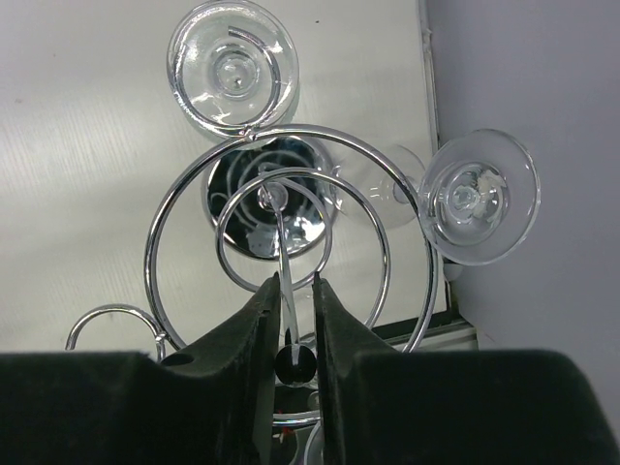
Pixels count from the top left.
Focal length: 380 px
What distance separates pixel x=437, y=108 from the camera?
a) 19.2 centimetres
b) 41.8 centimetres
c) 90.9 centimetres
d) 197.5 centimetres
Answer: b
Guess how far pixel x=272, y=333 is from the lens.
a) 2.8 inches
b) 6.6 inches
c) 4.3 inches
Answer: c
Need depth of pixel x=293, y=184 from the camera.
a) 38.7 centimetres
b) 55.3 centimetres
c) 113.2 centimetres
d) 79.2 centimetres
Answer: a
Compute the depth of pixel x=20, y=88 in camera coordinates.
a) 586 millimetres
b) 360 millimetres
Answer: b
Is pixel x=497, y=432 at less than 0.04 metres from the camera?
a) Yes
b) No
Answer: a
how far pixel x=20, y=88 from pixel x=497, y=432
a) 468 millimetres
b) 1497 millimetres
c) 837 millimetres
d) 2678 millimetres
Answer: a
